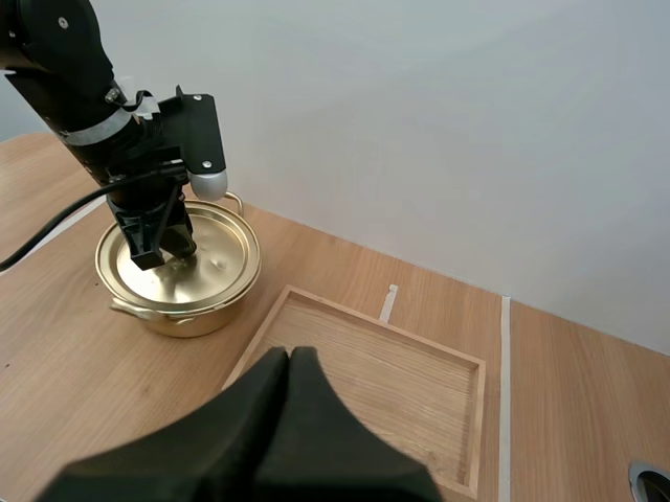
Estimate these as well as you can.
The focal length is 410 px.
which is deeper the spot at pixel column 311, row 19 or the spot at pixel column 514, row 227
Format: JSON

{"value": "spot at pixel column 514, row 227"}

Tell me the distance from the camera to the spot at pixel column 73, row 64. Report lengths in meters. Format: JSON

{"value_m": 0.247}

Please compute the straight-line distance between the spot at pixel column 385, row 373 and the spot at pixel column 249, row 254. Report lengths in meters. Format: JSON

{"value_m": 0.206}

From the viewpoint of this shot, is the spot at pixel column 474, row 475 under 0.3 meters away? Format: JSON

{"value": false}

